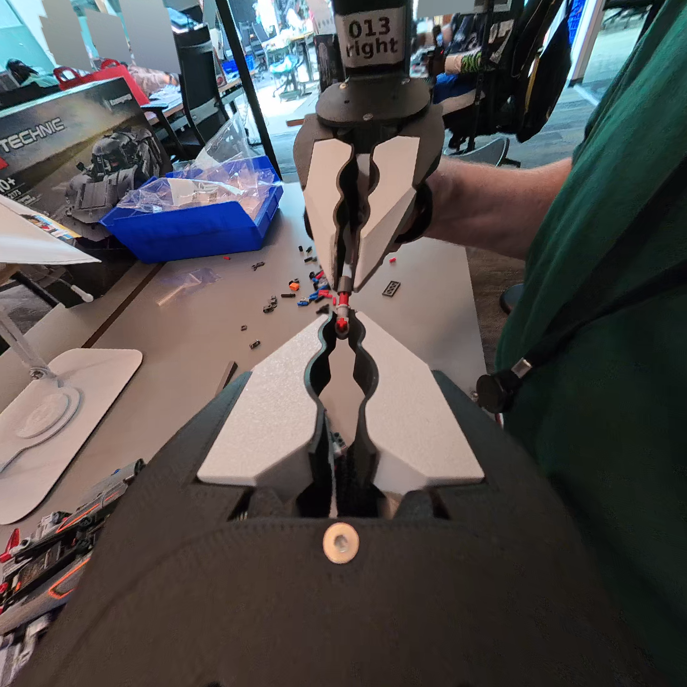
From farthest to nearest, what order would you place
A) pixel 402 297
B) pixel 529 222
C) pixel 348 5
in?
1. pixel 402 297
2. pixel 529 222
3. pixel 348 5

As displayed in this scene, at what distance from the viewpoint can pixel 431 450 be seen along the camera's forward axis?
6.9 centimetres

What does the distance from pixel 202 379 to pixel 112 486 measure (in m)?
0.152

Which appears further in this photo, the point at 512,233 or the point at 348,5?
the point at 512,233

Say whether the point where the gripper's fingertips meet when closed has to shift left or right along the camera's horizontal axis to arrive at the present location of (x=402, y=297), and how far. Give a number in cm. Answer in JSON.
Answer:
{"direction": "right", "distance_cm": 8.4}

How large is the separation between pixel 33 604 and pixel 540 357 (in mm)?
396

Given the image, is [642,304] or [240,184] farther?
[240,184]

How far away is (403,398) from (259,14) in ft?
21.876

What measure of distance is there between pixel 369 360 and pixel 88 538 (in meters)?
0.268

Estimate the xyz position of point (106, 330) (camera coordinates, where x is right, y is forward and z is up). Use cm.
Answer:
(-39.7, 48.3, 2.1)

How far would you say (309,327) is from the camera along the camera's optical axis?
118 mm

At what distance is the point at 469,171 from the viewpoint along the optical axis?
0.261 m

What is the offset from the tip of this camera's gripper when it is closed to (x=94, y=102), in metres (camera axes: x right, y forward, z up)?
(-0.465, 0.387, 0.435)

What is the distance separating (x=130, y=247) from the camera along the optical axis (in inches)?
22.52

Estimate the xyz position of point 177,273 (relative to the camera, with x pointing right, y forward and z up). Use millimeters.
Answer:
(-325, 565, 138)

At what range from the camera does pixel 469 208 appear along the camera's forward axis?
0.900 feet

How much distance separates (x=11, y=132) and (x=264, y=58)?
5.944m

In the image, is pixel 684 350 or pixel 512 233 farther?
pixel 512 233

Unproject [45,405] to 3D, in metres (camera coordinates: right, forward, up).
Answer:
(-0.394, 0.381, -0.082)

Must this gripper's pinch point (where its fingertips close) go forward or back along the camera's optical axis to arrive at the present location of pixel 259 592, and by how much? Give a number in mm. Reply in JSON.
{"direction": "back", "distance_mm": 108}

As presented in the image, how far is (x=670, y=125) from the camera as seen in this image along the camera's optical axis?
0.477 ft

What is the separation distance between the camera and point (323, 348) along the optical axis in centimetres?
10.6

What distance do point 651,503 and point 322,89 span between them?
224.9 centimetres

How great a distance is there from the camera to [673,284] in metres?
0.143

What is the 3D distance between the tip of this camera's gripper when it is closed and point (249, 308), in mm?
341

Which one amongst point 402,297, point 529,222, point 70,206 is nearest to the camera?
point 529,222

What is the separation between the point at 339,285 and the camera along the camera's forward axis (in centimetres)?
14.4
